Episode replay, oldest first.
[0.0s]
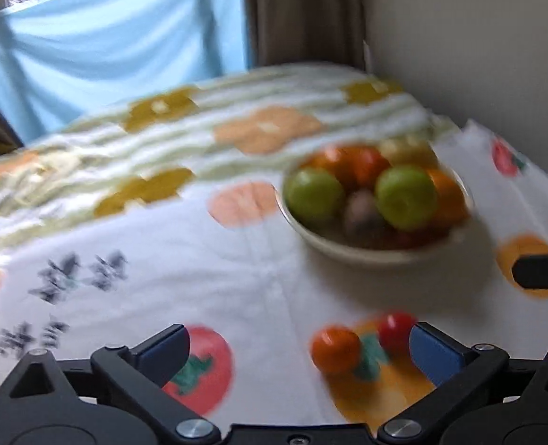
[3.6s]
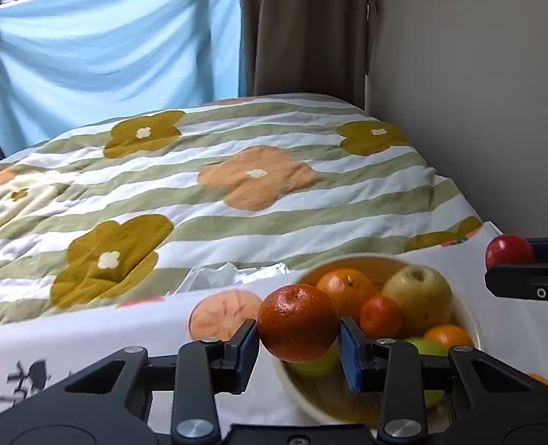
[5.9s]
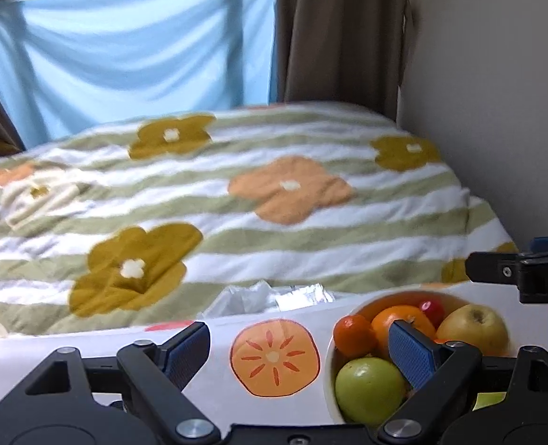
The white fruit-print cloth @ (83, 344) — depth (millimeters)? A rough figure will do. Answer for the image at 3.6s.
316 mm
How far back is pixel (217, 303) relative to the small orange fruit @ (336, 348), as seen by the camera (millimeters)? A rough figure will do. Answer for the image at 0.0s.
74 mm
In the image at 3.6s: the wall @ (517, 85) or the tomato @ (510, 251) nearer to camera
The tomato
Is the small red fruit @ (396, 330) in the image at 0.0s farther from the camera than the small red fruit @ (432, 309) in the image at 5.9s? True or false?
False
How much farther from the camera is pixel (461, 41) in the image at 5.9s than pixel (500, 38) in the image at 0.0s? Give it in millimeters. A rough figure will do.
194 mm
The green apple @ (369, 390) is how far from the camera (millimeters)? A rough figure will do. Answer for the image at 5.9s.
231 mm
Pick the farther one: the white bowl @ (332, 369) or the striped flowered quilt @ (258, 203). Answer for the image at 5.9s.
The striped flowered quilt
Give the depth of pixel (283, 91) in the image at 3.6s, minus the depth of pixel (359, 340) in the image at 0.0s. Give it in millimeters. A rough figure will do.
1194 mm
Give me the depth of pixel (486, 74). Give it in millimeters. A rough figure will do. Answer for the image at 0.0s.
839 mm
